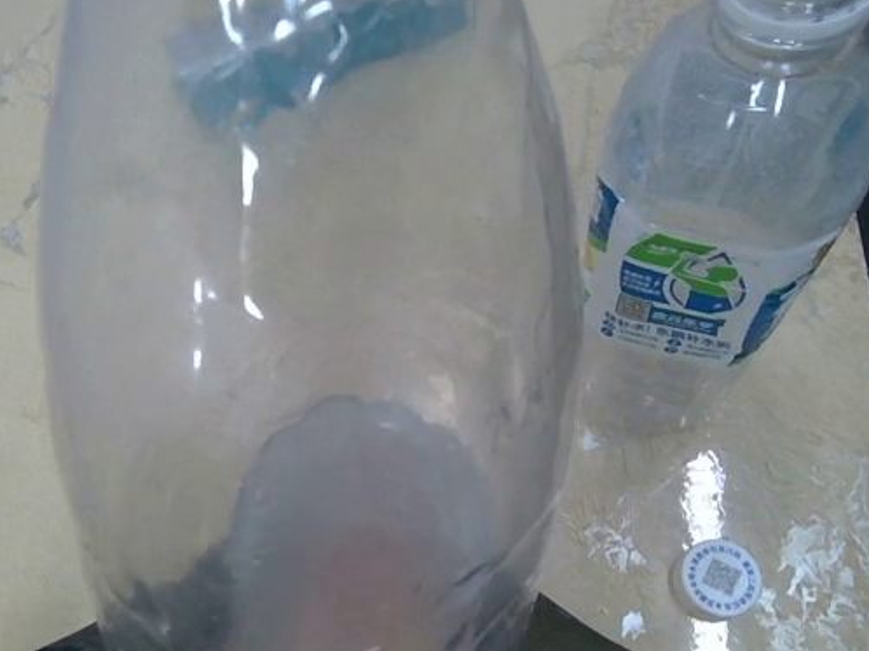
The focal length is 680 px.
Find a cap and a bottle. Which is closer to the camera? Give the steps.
Cap: at (716, 576), depth ≈ 25.7 cm
Bottle: at (751, 123), depth ≈ 15.2 cm
Comparison: 15.2 < 25.7
Answer: bottle
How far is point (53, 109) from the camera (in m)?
0.433
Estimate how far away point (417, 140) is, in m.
0.376
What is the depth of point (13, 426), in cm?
34.9
